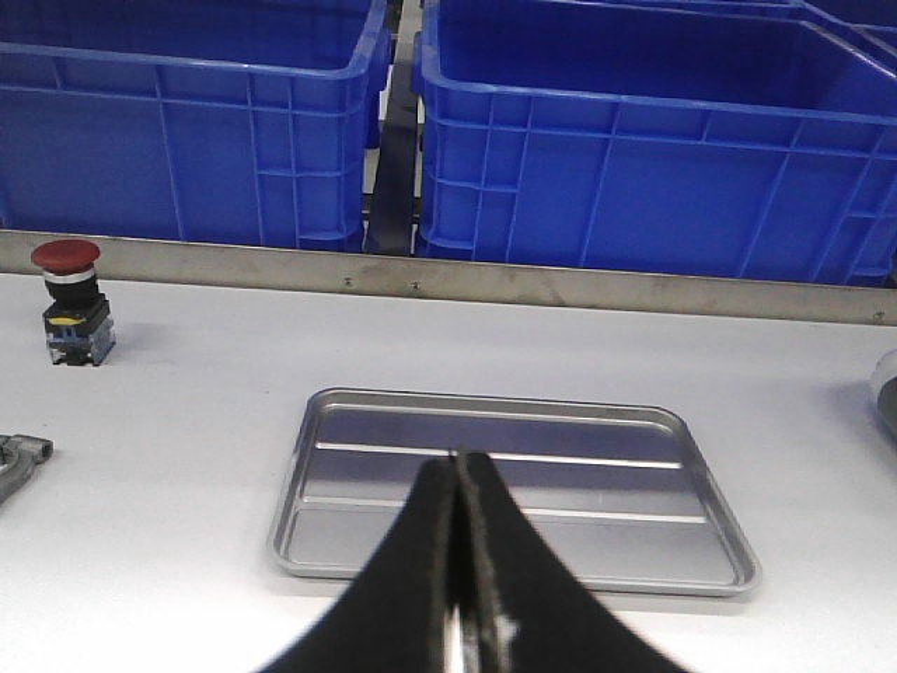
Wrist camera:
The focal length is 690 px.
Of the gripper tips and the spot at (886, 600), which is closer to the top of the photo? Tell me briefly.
The gripper tips are nearer the top of the photo than the spot at (886, 600).
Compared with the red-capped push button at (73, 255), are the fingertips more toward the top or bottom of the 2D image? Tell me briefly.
The fingertips are nearer the bottom of the 2D image than the red-capped push button at (73, 255).
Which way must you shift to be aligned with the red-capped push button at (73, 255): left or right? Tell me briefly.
That's left.
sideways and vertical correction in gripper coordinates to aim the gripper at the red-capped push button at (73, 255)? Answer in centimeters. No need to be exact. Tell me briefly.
The gripper should go 24 cm left and 4 cm down.
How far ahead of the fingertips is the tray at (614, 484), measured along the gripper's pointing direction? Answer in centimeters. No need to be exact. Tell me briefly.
Close to 24 cm.
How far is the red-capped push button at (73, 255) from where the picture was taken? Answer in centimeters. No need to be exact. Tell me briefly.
It's 43 cm away.
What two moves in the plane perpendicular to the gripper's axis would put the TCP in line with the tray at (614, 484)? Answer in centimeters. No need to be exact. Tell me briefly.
It's 9 cm right and 15 cm down.
